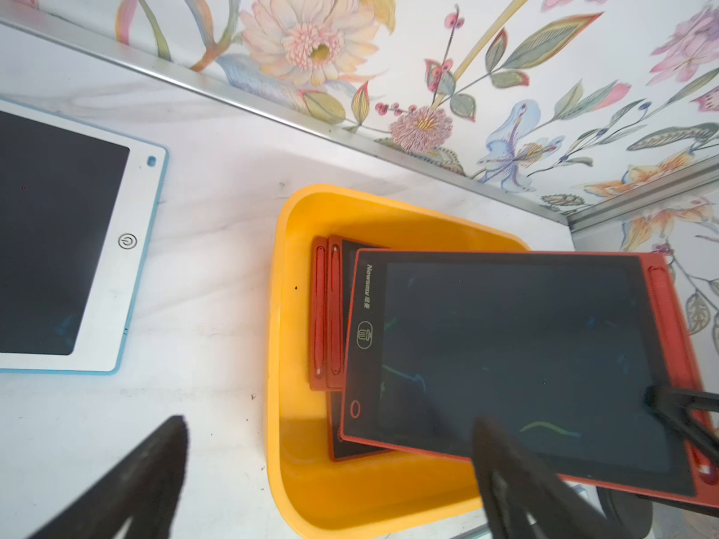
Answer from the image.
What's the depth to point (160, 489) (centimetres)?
It's roughly 7.8 cm from the lens.
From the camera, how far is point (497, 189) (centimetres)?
Approximately 58.8 cm.
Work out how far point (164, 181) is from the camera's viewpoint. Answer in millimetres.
Looks like 260 mm.
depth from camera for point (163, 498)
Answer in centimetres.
Around 8.0 cm.
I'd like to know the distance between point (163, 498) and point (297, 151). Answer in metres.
They're about 0.329 m apart.
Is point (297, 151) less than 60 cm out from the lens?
Yes.
